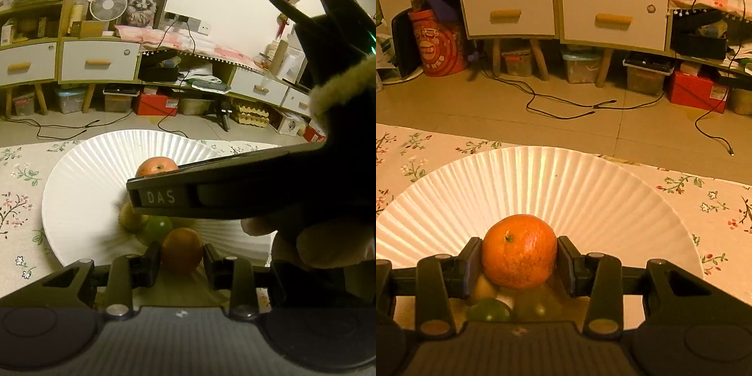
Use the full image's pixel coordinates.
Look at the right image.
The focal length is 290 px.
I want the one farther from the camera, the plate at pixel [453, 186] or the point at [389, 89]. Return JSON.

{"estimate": "point at [389, 89]"}

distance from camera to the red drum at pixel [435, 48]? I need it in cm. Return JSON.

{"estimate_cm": 109}

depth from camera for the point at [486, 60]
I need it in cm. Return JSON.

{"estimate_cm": 115}

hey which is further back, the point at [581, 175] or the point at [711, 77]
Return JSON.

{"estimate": "point at [711, 77]"}

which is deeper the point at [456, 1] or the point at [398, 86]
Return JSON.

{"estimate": "point at [398, 86]"}

